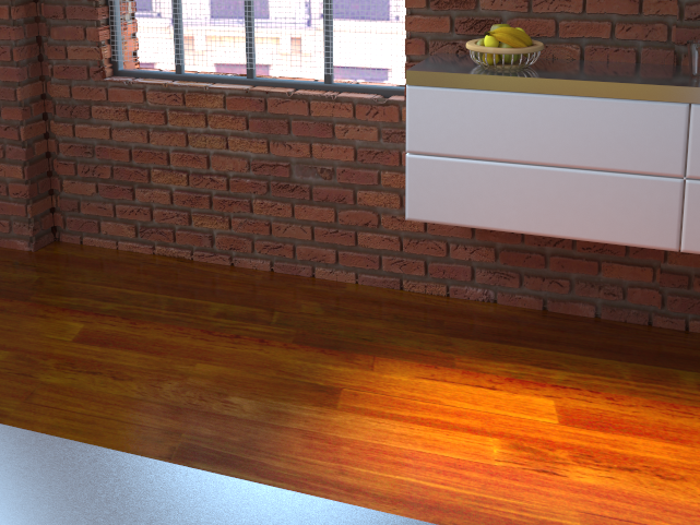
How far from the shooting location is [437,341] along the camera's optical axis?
10.3ft

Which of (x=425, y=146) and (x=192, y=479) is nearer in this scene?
(x=192, y=479)

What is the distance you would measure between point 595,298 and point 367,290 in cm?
79

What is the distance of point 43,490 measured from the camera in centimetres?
85

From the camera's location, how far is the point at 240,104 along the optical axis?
3.47 meters

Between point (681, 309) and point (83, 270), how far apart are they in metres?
2.15

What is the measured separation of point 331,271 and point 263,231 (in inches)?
11.6

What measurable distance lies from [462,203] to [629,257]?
25.0 inches

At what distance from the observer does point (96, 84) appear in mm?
3673

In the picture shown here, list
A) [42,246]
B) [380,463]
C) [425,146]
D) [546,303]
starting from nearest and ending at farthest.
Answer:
[380,463], [425,146], [546,303], [42,246]

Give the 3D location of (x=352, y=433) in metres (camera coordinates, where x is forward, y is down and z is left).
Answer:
(2.63, 0.44, -0.01)

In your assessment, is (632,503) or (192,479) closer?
(192,479)

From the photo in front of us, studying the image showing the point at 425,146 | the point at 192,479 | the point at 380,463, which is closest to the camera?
the point at 192,479

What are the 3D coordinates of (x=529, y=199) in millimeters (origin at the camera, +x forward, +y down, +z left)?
(2849, -187, -529)

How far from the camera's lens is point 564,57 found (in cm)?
299

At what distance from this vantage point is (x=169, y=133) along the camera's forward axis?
3619 millimetres

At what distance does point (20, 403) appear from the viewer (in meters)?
2.79

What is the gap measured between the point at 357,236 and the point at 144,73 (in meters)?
1.05

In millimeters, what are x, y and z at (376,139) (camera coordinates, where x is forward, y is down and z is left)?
(3321, -427, -91)

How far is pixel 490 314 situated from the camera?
3300 mm

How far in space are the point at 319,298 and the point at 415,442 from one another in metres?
0.95

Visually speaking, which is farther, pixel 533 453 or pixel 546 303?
pixel 546 303

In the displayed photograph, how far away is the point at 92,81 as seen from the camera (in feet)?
12.1
